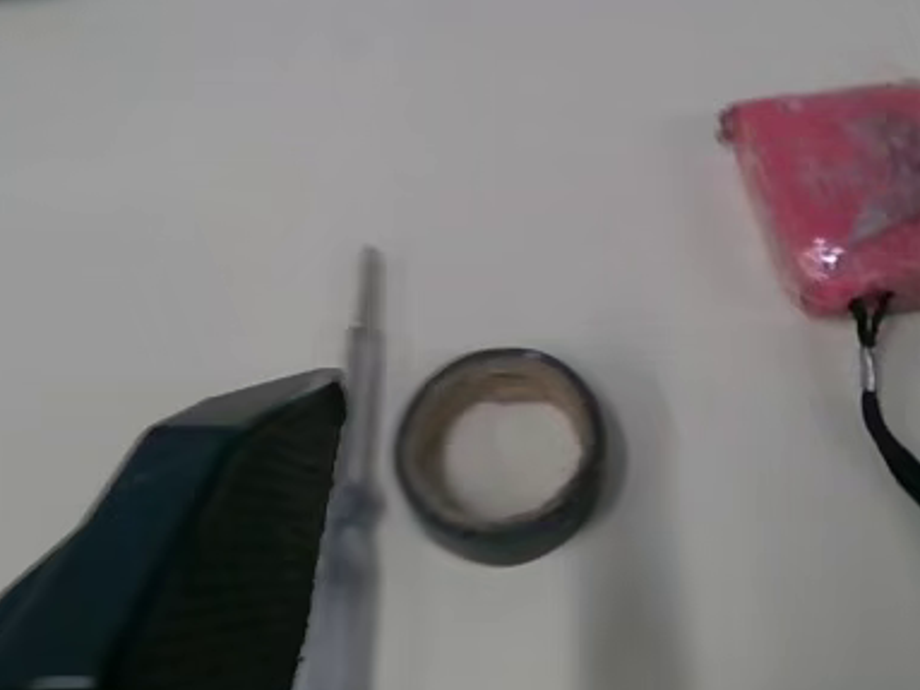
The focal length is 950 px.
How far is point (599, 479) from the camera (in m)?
0.19
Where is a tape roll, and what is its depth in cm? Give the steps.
Pixel: (491, 376)
Opposite edges: (500, 349), (500, 563)
Apparent span = 563 - 349 = 214 px
Real span: about 4.5 cm
Distance = focal length * real span / apparent span = 950 * 4.5 / 214 = 20.0 cm
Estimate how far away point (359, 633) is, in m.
0.17
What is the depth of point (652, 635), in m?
0.17
